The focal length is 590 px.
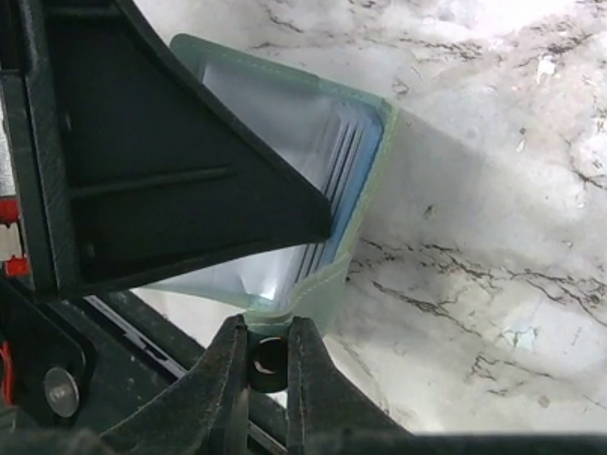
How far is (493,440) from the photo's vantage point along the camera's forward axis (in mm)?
33

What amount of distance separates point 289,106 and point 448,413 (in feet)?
0.44

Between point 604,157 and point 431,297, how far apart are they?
0.08 meters

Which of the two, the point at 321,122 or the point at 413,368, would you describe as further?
the point at 413,368

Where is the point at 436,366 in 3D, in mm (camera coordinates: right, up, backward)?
(52, -55, -231)

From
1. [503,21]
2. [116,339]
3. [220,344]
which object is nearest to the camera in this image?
[220,344]

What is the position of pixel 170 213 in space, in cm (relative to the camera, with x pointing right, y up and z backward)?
(-3.4, 0.4, -15.3)

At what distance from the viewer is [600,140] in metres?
0.20

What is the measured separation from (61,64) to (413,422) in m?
0.18

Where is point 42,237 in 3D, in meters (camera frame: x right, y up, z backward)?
(-0.057, -0.002, -0.129)

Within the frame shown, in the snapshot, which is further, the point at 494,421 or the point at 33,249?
the point at 494,421

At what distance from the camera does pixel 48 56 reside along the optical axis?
0.409 feet

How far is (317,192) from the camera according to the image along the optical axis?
0.569 feet

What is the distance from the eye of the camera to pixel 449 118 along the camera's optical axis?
0.22 m

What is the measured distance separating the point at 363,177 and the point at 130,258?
0.251 feet

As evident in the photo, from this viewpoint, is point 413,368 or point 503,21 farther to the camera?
point 413,368

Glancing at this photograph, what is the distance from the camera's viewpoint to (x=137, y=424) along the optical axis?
0.274ft

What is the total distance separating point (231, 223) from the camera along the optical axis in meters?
0.16

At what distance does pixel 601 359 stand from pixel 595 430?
2.6cm

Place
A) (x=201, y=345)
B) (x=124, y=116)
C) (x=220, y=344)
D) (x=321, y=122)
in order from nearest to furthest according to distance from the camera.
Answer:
(x=220, y=344)
(x=124, y=116)
(x=321, y=122)
(x=201, y=345)

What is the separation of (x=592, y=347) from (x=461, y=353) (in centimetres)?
4.6

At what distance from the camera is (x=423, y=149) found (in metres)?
0.23

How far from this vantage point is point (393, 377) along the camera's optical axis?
241 millimetres
